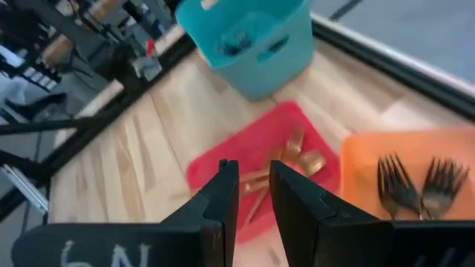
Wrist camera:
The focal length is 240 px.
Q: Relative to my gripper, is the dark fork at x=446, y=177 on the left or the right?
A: right
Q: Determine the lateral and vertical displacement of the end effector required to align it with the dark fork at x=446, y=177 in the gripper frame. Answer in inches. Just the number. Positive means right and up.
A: 8.2, -3.0
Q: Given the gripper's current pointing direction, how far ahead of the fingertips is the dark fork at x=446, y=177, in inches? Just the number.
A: 4.8
